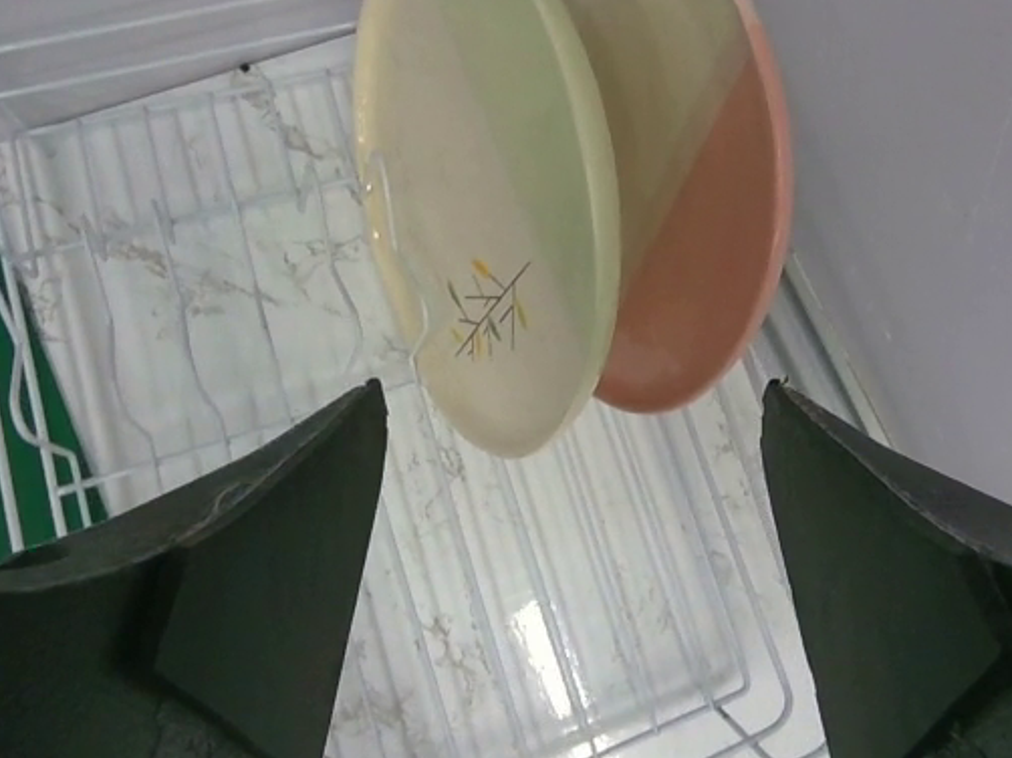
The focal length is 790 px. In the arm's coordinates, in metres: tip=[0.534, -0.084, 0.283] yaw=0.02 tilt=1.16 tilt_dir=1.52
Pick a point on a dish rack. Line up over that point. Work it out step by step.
Dish rack: at (573, 611)
Spot straight below the gripper: (488, 486)
Error right in the picture ~ 0.044 m
Error up in the picture ~ -0.061 m
Picture right, in the arm's axes = (cos(yaw), sin(yaw)) = (cos(0.02), sin(0.02)) = (1.000, 0.020)
Picture up, in the arm's axes = (-sin(yaw), cos(yaw)) = (-0.020, 1.000)
Move = error right * picture right + error up * picture up = 0.044 * (1.000, 0.020) + (-0.061) * (-0.020, 1.000) = (0.045, -0.060) m
Target = tip + move = (0.534, -0.084) + (0.045, -0.060) = (0.579, -0.144) m
Distance to move = sqrt(0.045**2 + (-0.060)**2) = 0.075 m
Lined up already (within 0.02 m)? 0.075 >= 0.02, so no
